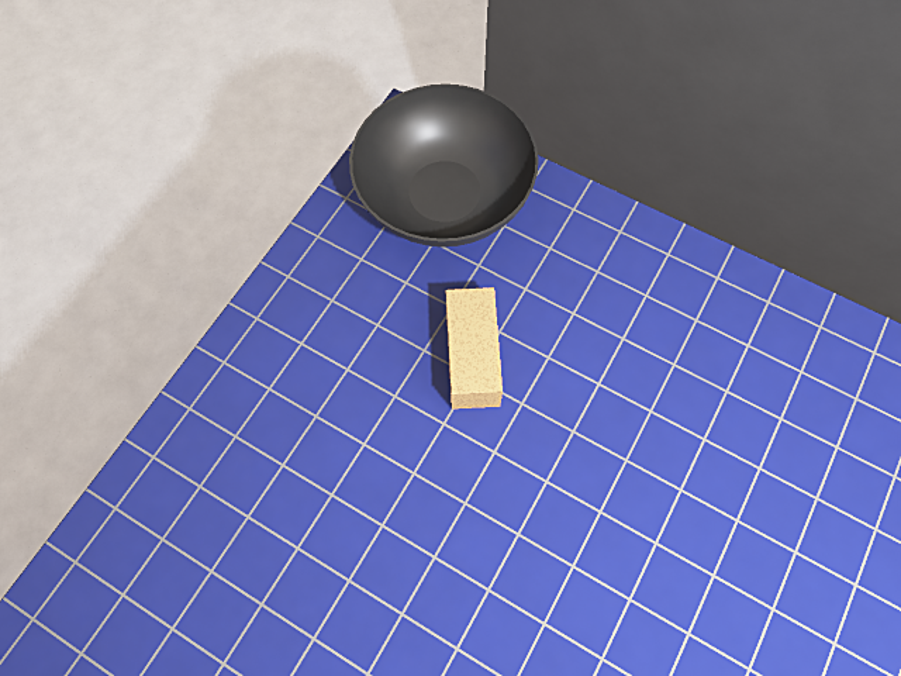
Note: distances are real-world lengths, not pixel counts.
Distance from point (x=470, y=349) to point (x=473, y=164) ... 247 mm
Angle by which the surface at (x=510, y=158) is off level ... 48 degrees
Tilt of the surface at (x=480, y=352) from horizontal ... 0 degrees
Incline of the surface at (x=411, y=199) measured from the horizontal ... 4 degrees
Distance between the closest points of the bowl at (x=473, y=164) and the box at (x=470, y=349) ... 48 mm
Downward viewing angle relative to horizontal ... 67 degrees
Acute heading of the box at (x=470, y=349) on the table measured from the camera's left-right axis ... 87 degrees
